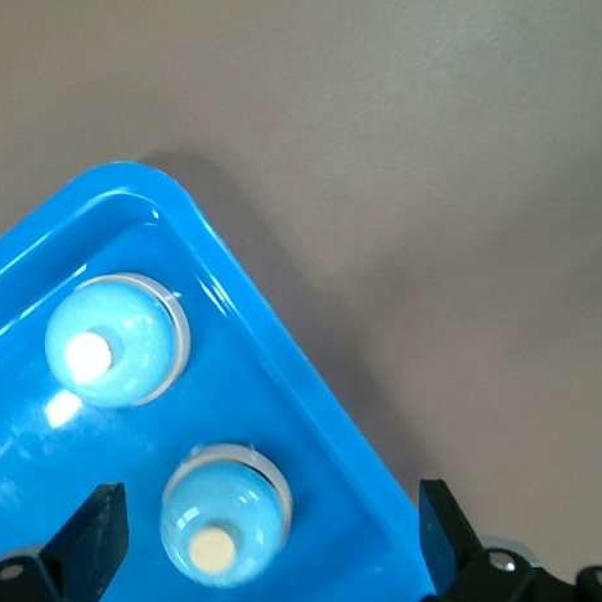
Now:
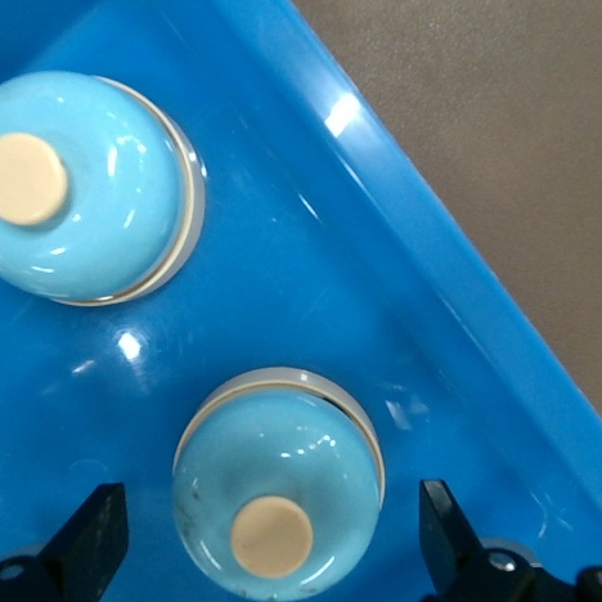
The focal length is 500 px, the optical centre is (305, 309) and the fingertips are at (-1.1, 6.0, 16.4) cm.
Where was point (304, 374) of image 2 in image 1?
[245, 451]
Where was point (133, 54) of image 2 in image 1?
[148, 252]
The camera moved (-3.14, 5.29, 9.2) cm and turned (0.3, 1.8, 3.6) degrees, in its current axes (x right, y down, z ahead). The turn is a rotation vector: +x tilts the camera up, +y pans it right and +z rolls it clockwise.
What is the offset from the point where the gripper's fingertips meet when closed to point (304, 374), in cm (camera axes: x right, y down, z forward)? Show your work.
In image 1: (245, 451)
Lens distortion: small
With the camera's turn undone = (245, 451) rotated by (-0.3, -1.8, -3.6) degrees = (238, 458)
Shift in y = 458 - 374 = 84 px
Pixels from centre = 458 - 309 = 149 px
Depth = (focal length × move down - pixels from centre × move ahead) / shift = (500 × 5.29 - 149 × 9.2) / 84 = (2645 - 1370.8) / 84 = 1274.2 / 84 = 15.2 cm
Right of the camera = (x - centre x) × depth / focal length = (304 - 305) × 15.2 / 500 = 0.0 cm
Down from the camera = (y - centre y) × depth / focal length = (374 - 309) × 15.2 / 500 = 2.0 cm
From the fingertips = (right, down, depth) - fingertips = (0.0, 2.0, 15.2) - (-1.1, 6.0, 16.4) = (1.1, -4.0, -1.2) cm
If I closed now, would that point be between the fingertips? no
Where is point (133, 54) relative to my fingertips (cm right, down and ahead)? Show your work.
In image 1: (148, 252)
Lens distortion: small
With the camera's turn undone = (148, 252) rotated by (-0.3, -1.8, -3.6) degrees = (127, 265)
Shift in y = 265 - 54 = 211 px
Pixels from centre = 265 - 309 = -44 px
Depth = (focal length × move down - pixels from centre × move ahead) / shift = (500 × 5.29 - (-44) × 9.2) / 211 = (2645 - (-404.8)) / 211 = 3049.8 / 211 = 14.5 cm
Right of the camera = (x - centre x) × depth / focal length = (133 - 305) × 14.5 / 500 = -5.0 cm
Down from the camera = (y - centre y) × depth / focal length = (54 - 309) × 14.5 / 500 = -7.4 cm
From the fingertips = (right, down, depth) - fingertips = (-5.0, -7.4, 14.5) - (-1.1, 6.0, 16.4) = (-3.9, -13.4, -1.9) cm
If I closed now, would that point be between the fingertips? no
